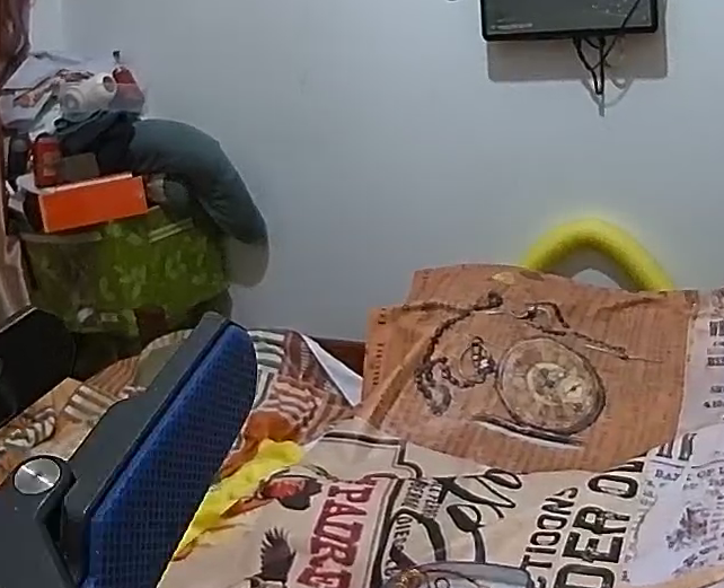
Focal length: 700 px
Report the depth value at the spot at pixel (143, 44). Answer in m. Somewhere near 2.007 m.
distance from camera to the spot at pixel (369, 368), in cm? 87.0 cm from the camera.
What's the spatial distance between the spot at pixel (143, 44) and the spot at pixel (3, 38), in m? Estimated: 0.494 m.
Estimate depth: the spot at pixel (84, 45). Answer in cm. About 213.7 cm from the camera.
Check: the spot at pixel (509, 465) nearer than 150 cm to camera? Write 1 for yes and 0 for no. 1
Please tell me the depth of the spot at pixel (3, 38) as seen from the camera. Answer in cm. The depth is 193.3 cm.
